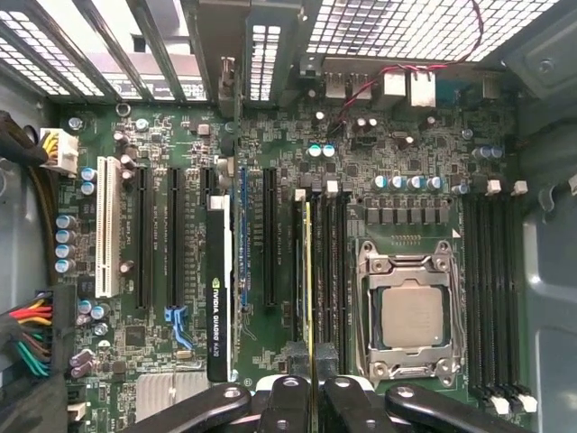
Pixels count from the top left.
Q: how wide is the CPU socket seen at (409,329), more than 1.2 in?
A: yes
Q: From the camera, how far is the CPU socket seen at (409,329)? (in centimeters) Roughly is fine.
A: 24 cm
